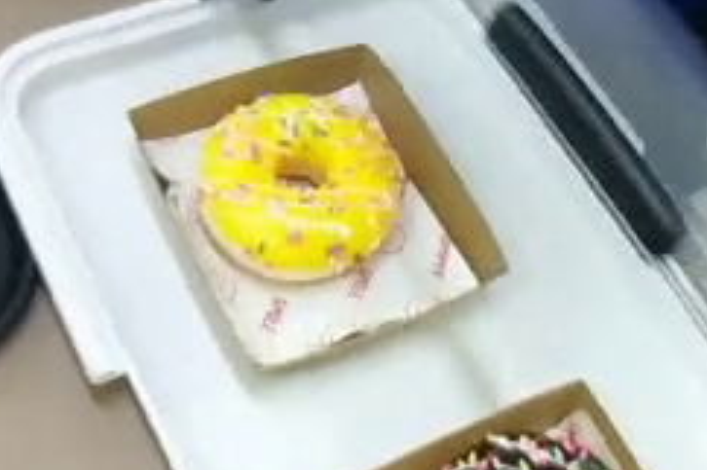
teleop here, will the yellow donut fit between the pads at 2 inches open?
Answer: Nope.
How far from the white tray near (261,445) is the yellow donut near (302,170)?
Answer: 5.1 inches.
